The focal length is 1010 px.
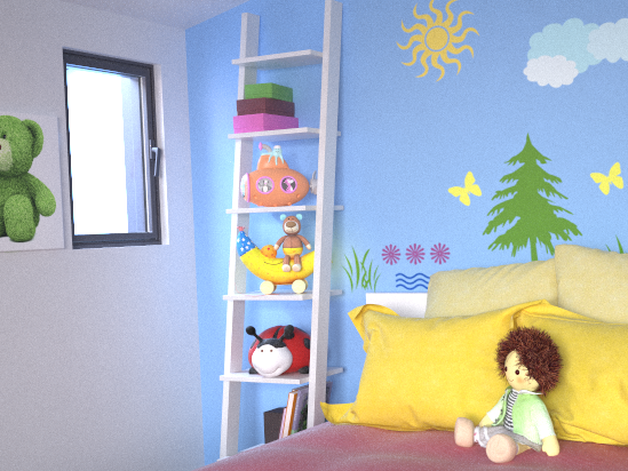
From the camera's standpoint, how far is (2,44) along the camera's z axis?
333cm

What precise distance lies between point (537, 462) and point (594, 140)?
124cm

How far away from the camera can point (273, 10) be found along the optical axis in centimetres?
385

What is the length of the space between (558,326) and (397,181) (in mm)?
1084

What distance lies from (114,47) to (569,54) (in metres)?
1.62

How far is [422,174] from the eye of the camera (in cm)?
354

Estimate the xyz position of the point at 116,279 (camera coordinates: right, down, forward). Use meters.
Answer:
(-0.71, 0.16, 3.71)

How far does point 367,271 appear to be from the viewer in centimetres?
367

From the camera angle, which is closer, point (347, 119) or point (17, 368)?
point (17, 368)

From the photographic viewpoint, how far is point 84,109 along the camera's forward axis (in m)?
3.70

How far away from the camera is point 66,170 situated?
11.6 ft

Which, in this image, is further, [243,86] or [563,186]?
[243,86]

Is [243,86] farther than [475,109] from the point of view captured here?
Yes

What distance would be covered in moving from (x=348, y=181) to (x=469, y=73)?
600 millimetres

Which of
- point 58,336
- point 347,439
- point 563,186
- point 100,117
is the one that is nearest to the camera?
point 347,439

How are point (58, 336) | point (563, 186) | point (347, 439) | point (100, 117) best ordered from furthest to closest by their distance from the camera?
point (100, 117) > point (58, 336) > point (563, 186) > point (347, 439)

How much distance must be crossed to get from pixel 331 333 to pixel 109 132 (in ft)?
3.60

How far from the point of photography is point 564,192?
3261mm

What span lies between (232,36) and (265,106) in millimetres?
469

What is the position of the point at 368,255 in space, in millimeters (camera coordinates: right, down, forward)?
(200, 73, 3664)

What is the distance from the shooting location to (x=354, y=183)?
3.69m

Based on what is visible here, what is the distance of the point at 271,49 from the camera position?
12.7ft

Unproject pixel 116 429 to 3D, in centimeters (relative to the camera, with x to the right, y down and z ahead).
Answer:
(-71, 70, 369)
